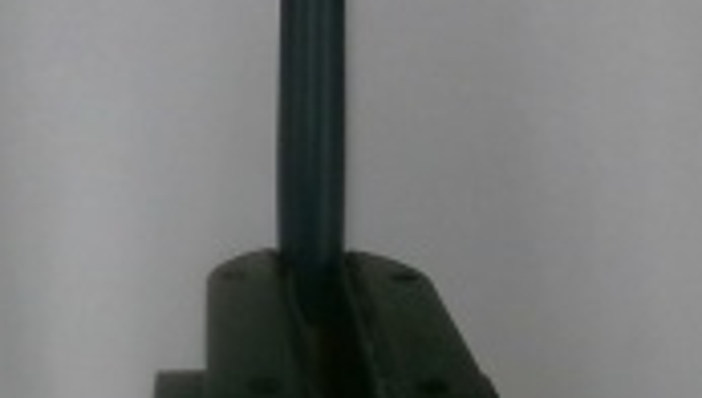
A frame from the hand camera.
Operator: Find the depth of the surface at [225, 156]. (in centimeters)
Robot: 17.6
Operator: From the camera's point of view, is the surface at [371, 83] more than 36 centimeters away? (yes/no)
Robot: no
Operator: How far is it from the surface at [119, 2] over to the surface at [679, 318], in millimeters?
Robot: 133
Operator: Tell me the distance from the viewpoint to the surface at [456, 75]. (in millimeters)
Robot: 191
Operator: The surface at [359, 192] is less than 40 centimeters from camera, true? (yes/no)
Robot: yes
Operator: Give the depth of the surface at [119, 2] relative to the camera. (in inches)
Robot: 6.9
